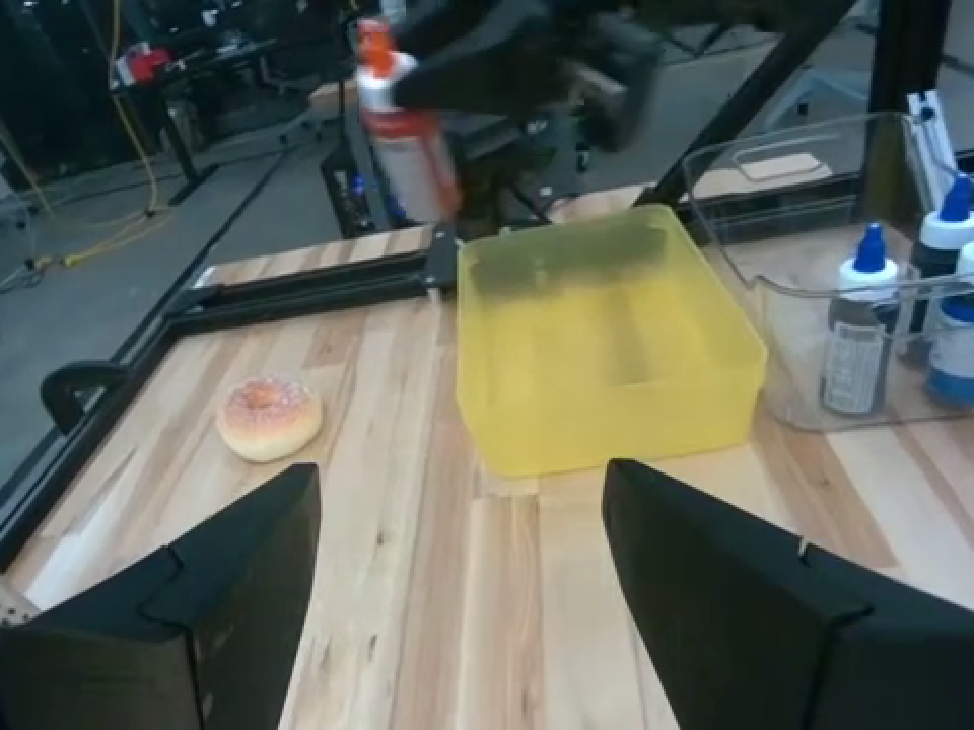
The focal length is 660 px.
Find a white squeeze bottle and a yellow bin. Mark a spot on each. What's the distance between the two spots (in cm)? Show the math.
White squeeze bottle: pixel (402, 130), depth ≈ 32.1 cm
Yellow bin: pixel (611, 345), depth ≈ 53.6 cm
Gap in the image plane ≈ 19.4 cm
Depth gap = 53.6 − 32.1 = 21.5 cm
Distance = √(gap in the image plane² + depth gap²) = √(19.4² + 21.5²) = 29.0 cm
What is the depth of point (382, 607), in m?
0.388
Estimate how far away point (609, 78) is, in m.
0.295
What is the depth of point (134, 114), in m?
4.626
